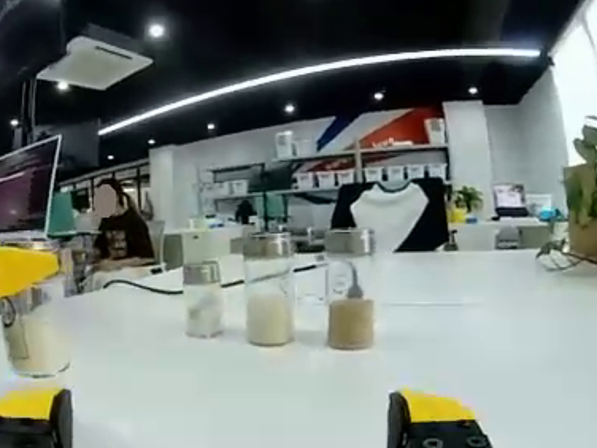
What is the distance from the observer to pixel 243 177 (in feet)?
18.333

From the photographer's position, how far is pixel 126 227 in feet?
6.528

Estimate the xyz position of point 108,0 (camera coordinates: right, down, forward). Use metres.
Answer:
(-1.505, -2.008, 2.093)

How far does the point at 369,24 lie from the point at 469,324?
12.137 ft

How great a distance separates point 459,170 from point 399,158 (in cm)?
96.3

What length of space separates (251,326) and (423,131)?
5.254 metres

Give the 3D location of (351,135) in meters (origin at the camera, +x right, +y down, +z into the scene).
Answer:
(0.910, -1.442, 5.373)

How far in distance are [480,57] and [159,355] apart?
4975mm

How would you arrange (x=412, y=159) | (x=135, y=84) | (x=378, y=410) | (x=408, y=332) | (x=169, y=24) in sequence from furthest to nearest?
(x=412, y=159)
(x=135, y=84)
(x=169, y=24)
(x=408, y=332)
(x=378, y=410)

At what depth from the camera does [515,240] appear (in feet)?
11.319

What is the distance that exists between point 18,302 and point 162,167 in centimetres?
561.1

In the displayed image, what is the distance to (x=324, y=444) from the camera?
181 millimetres

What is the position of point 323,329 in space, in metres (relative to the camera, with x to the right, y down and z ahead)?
(0.034, 0.130, 0.403)

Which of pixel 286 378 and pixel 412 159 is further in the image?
pixel 412 159

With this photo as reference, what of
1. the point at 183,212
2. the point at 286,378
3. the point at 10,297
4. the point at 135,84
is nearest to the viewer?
the point at 10,297

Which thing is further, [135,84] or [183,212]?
[183,212]

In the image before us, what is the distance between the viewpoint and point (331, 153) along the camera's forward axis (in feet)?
17.276

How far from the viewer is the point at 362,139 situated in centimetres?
530.0

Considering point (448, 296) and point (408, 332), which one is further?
point (448, 296)

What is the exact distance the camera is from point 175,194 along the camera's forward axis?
5249 mm

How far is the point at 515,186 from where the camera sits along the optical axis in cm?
273.6

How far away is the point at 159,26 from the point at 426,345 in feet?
10.450

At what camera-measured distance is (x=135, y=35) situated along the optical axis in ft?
9.084
